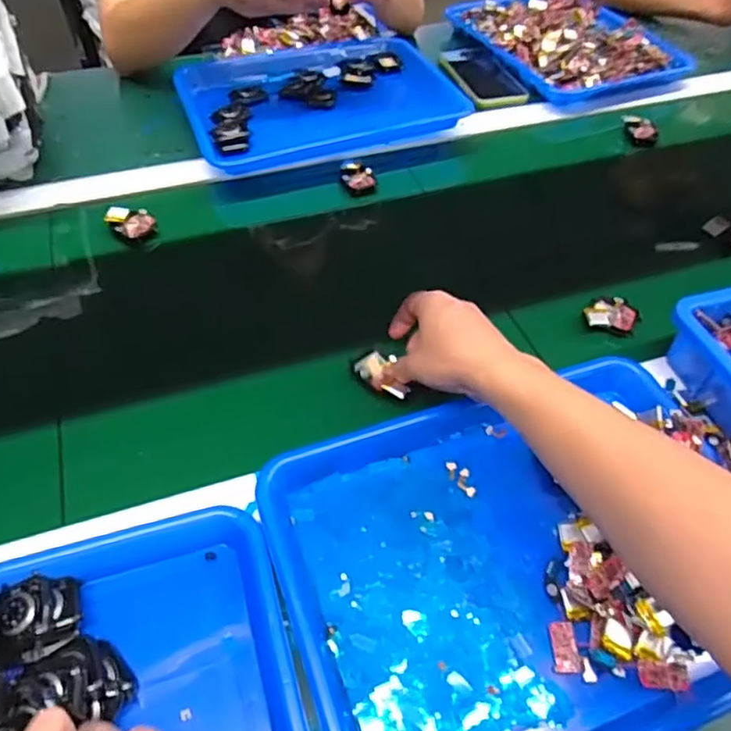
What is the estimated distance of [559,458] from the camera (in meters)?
0.378

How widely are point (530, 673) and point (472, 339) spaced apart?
21.9 cm

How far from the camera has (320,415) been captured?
0.572m

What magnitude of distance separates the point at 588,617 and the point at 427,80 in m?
0.680

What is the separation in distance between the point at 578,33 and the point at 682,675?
828mm

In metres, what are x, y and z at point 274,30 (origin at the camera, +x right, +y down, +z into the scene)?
(-0.128, -0.469, 0.867)

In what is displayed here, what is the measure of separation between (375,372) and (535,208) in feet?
3.078

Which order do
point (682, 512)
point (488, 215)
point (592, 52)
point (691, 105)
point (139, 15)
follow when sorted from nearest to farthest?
point (682, 512), point (139, 15), point (592, 52), point (691, 105), point (488, 215)

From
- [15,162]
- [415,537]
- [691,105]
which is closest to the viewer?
[415,537]

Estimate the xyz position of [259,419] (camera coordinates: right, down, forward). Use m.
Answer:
(-0.099, 0.051, 0.569)

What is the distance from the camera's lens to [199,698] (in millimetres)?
367

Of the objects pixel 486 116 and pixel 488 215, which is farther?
pixel 488 215

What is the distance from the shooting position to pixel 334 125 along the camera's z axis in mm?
766

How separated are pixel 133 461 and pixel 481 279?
1033 millimetres

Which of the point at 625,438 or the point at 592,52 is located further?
the point at 592,52

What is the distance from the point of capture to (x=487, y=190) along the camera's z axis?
1.336m

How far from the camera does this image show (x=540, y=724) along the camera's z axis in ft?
1.183

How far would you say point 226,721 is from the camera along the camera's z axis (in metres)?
0.359

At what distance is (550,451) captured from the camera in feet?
1.260

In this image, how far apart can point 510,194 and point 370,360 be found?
918 millimetres

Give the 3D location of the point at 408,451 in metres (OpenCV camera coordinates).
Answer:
(0.034, 0.067, 0.476)

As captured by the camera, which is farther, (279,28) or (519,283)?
(519,283)

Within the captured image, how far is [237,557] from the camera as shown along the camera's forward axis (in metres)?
0.411
